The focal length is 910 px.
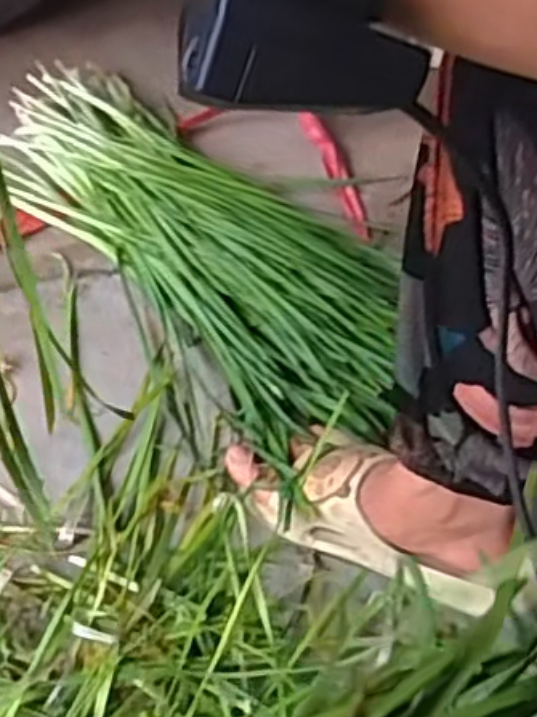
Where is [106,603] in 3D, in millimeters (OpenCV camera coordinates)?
(-127, 193, 690)

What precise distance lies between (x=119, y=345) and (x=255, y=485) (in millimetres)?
191

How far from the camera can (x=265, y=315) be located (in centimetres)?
79.8

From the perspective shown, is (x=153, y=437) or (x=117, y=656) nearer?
(x=117, y=656)

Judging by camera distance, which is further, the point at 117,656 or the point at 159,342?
the point at 159,342

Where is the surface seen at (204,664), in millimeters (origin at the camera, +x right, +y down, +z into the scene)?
(-48, 234, 671)

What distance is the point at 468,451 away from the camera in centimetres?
55.5

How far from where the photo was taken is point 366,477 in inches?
26.89

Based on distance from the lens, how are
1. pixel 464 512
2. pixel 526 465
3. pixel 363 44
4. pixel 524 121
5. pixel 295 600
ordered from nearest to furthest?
1. pixel 363 44
2. pixel 524 121
3. pixel 526 465
4. pixel 464 512
5. pixel 295 600

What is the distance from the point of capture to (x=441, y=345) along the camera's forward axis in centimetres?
49.5

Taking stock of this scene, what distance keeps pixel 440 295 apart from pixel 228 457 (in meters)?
0.323

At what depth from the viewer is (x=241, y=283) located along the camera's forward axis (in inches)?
31.63

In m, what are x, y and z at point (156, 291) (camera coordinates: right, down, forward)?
(-0.103, -0.060, 0.828)

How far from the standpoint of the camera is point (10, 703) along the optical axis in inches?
25.07

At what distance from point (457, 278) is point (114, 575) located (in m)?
0.399

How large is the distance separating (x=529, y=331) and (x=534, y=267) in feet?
0.133

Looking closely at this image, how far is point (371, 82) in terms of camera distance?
0.932 ft

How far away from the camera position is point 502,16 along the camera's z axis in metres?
0.295

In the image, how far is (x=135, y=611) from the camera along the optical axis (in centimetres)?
68.3

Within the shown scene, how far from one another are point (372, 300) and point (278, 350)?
0.104m

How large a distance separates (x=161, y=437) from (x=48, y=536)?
129 mm

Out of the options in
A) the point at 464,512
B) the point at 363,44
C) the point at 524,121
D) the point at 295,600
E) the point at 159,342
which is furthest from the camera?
the point at 159,342
